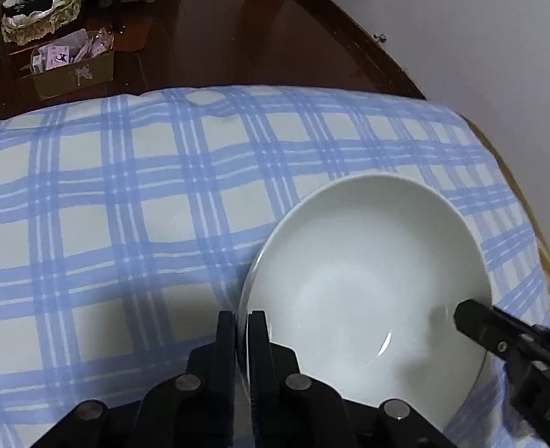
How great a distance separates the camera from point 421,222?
6.25 inches

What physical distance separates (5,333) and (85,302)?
0.166ft

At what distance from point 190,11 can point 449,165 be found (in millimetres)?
1300

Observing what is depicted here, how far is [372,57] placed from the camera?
1319 mm

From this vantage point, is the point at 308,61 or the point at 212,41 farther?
the point at 308,61

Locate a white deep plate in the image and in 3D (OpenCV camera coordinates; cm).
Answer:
(365,285), at (5.2, 3.4, 17.2)

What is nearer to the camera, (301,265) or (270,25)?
(301,265)

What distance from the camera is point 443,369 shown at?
0.488 ft

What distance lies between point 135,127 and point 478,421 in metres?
0.343

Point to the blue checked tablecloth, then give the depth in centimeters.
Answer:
(68, 224), 14.9 centimeters

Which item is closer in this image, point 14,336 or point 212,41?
point 14,336

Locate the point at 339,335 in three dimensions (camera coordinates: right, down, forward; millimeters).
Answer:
(36, 61, 165)

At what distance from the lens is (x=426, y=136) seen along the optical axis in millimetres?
296

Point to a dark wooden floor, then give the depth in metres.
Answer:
(247, 34), 1.138 metres

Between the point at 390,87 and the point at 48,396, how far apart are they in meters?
1.509

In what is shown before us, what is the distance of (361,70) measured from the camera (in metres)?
1.312

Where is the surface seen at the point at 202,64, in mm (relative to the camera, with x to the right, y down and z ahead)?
(-231, -538, 941)

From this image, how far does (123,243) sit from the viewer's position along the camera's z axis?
0.157m

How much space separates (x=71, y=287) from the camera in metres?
0.136

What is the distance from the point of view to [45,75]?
60.5cm

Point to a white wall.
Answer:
(503,34)
